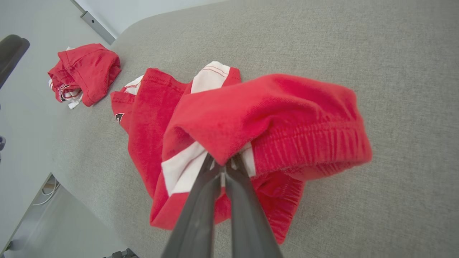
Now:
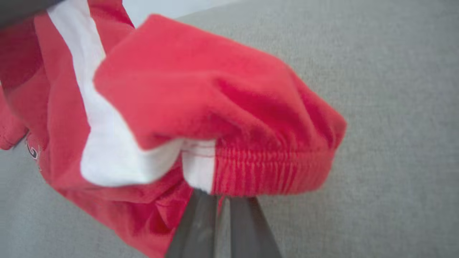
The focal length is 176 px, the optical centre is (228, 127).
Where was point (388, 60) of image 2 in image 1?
out of view
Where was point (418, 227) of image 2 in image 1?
out of view
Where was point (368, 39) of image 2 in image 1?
out of view
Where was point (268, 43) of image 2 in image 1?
[359, 52]
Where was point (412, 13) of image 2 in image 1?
out of view
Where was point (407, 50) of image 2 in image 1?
out of view
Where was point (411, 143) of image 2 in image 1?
out of view
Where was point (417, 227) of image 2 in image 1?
out of view
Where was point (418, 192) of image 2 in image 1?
out of view
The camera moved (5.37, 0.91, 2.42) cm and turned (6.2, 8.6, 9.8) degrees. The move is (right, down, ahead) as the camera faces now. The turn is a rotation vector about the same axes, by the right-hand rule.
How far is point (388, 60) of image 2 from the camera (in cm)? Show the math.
Match in image 1: out of view, so can't triangulate
Depth by eye ≈ 13.1 cm
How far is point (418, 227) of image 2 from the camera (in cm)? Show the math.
Match in image 1: out of view, so can't triangulate
Depth by eye ≈ 8.8 cm
